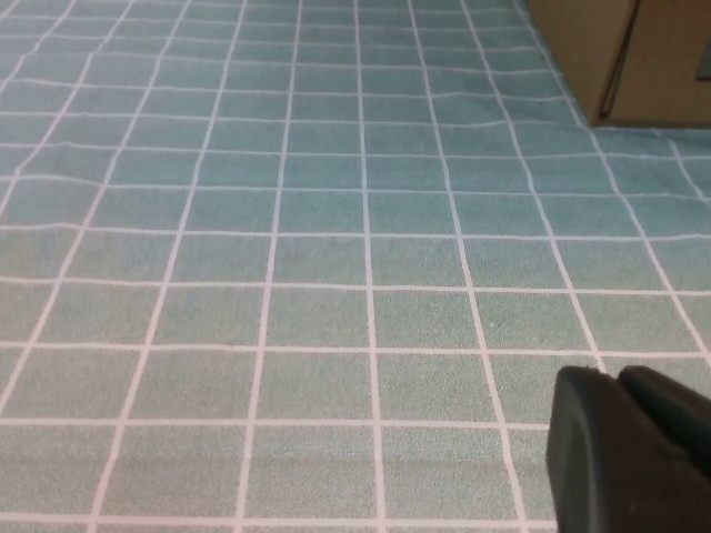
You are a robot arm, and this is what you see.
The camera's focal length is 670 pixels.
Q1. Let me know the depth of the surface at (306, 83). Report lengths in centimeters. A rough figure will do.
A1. 46

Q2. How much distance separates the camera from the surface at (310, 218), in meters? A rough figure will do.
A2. 0.34

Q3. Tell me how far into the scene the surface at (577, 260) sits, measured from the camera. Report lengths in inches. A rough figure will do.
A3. 12

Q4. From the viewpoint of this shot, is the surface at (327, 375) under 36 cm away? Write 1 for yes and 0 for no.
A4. 1

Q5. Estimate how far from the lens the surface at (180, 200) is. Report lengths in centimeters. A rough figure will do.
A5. 35

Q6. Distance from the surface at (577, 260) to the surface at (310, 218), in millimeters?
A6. 130

